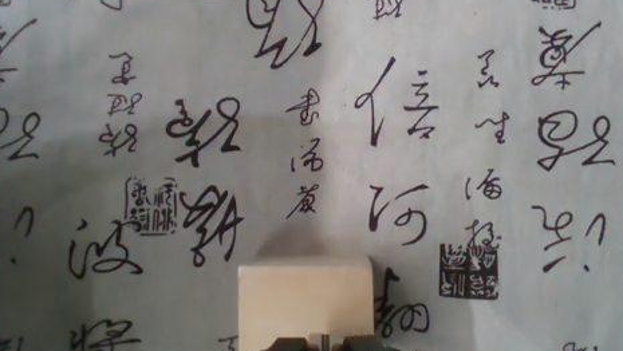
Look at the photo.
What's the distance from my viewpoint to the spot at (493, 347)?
31.9 centimeters.

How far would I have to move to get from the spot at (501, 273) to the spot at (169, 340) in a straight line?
18.1 centimeters.

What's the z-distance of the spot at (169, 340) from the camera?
32.6 centimeters.

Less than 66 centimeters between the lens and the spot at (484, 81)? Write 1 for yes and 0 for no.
1

